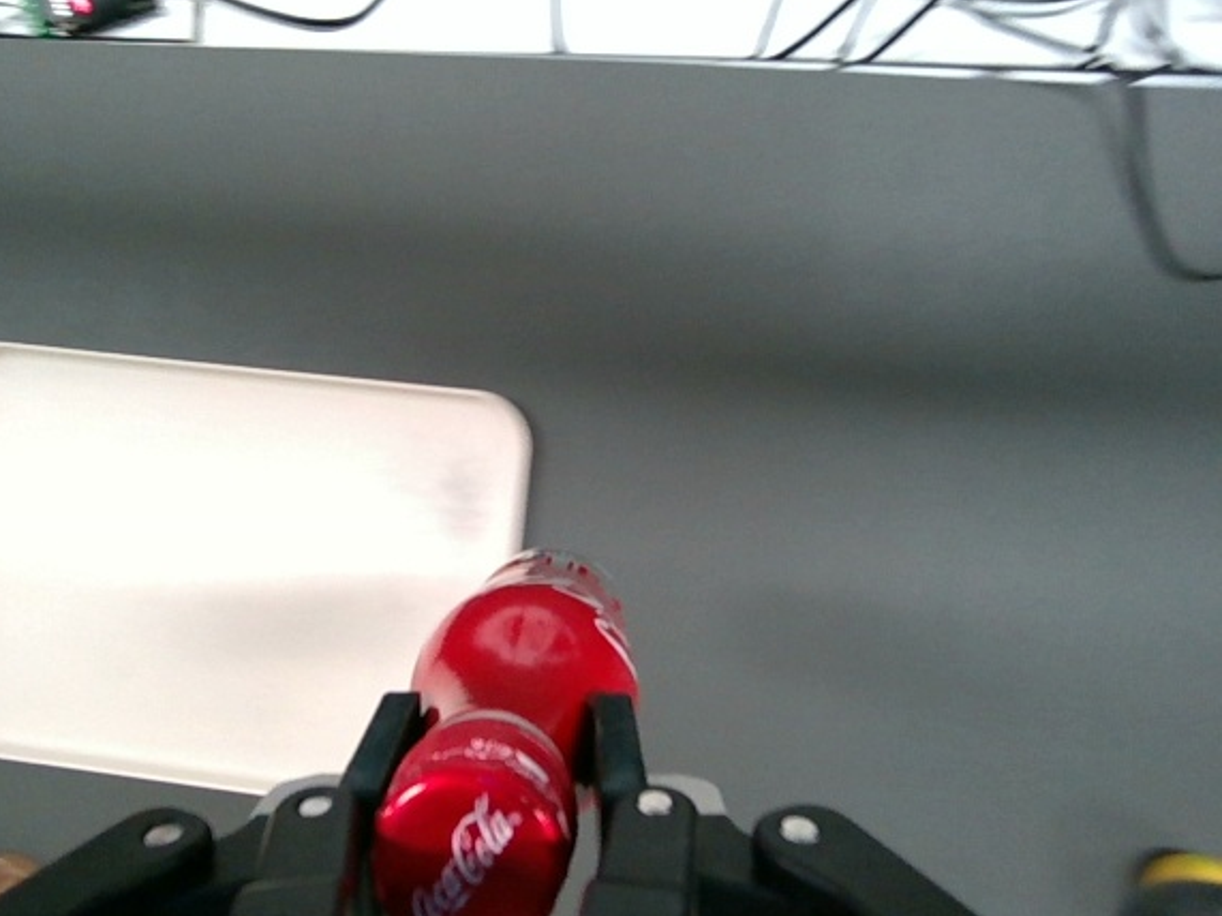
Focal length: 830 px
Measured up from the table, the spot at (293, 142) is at 0.0 centimetres.
